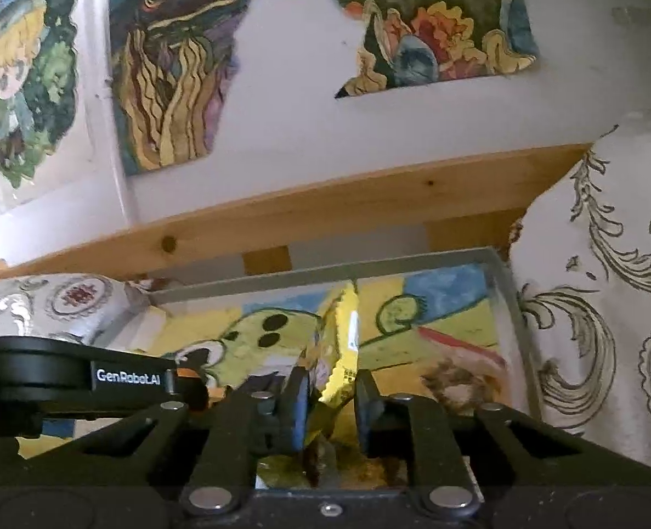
[request] Would you say the surface at (568,305) sits under 100 millimeters away from the camera? Return a boolean.
[reply] false
[request] How far is the surface at (27,315) from me, looking through this camera, in millimeters? No need to be exact.
[reply] approx. 337 millimeters
[request] For the log: distance between the surface at (121,368) and the surface at (216,365), in millimeters? No need to be exact.
[reply] approx. 199 millimeters
[request] What's the spatial distance between the surface at (385,44) and the surface at (568,305), in millimeters? No need to be exact.
[reply] approx. 343 millimeters
[request] Which one is farther, camera-wise: the surface at (121,368) or the surface at (201,51)?
[reply] the surface at (201,51)
[request] Report the point-to-point distance between the surface at (397,264) and the surface at (27,315). I need it in millimeters. No need to be exact.
[reply] approx. 370 millimeters
[request] is the surface at (397,264) further away than 200 millimeters from cam
Return a boolean.
[reply] true
[request] How far into the scene is the surface at (385,44), counting from the camera, in millimeters? No need to be exact.
[reply] approx. 409 millimeters
